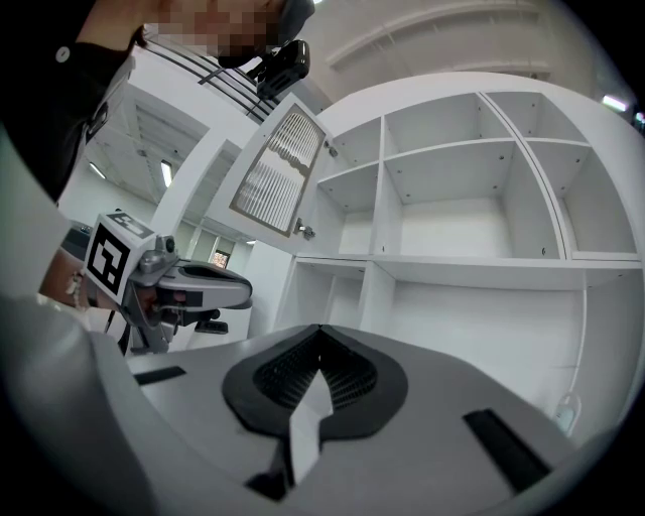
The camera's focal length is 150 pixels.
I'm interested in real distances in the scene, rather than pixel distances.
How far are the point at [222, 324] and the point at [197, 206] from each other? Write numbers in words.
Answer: One hundred seventy-one inches.
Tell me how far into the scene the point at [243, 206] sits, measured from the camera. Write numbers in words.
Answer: Fifteen inches.
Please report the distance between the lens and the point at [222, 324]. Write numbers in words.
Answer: Twenty-five inches.
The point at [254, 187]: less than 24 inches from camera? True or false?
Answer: True.
